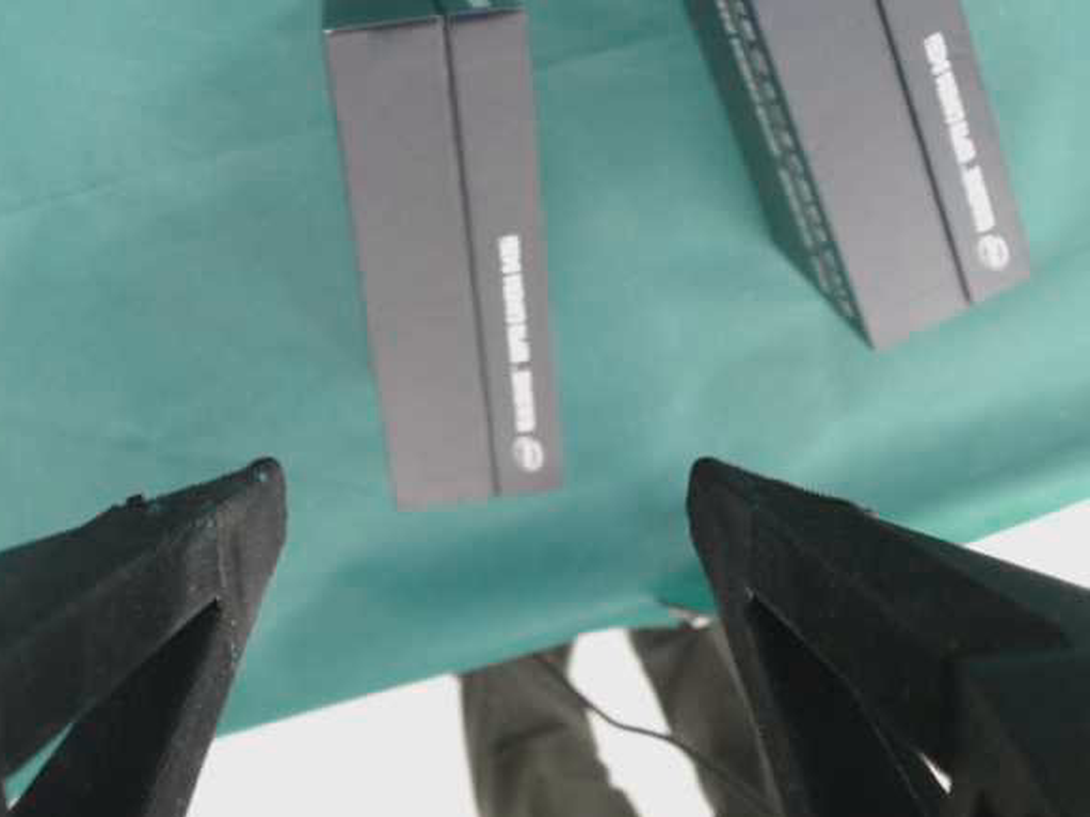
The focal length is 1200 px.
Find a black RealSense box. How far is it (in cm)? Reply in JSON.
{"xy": [857, 108], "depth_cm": 34.4}
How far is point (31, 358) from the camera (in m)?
0.420
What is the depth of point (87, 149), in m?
0.390
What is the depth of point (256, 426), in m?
0.445
